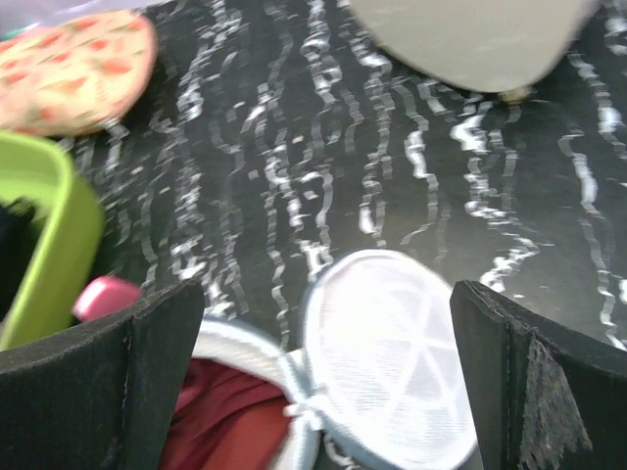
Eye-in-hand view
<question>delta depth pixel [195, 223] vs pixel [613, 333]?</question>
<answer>0.139 meters</answer>
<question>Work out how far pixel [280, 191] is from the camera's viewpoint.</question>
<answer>0.433 meters</answer>
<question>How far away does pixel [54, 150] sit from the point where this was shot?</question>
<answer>0.422 meters</answer>
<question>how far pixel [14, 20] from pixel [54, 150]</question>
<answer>0.358 meters</answer>
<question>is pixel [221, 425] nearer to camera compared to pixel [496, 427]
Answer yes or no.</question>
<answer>No</answer>
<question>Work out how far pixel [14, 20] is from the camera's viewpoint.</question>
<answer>0.637 meters</answer>
